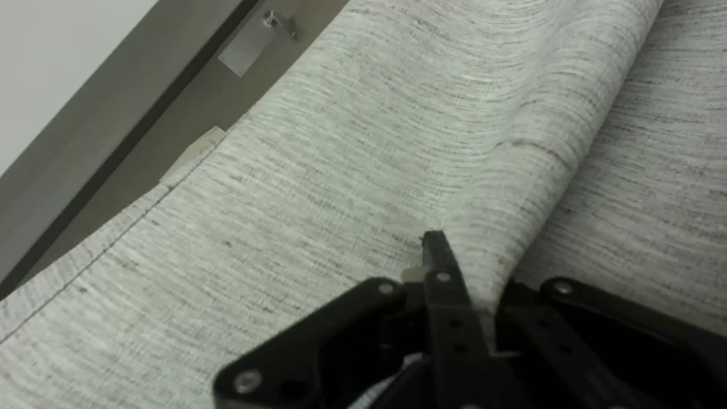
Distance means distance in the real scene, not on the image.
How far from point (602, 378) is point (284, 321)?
11.0cm

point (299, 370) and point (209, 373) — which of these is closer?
point (299, 370)

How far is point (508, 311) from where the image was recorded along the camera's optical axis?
104 millimetres

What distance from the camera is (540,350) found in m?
0.09

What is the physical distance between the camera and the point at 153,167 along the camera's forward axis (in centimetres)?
146.5

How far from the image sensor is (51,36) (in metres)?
1.05

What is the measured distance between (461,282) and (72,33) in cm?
131.6

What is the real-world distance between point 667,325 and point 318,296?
110 millimetres

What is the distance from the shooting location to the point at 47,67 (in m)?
1.08

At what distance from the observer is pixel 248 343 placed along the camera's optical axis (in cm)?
15.5

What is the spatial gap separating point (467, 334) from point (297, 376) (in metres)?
0.04

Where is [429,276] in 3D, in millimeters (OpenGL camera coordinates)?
(20, -22, -128)

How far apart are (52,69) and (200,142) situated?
1.503 ft

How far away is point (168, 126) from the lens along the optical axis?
149.0cm

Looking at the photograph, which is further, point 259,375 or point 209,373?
point 209,373

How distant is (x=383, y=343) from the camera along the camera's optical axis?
0.12m

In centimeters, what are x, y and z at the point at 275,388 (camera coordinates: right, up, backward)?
(-1.8, -3.7, -8.5)

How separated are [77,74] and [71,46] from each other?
7.6 cm

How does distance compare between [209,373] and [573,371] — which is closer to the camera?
[573,371]

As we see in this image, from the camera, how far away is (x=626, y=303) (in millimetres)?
113

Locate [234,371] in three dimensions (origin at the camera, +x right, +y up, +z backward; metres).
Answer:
(-0.028, -0.035, -0.089)
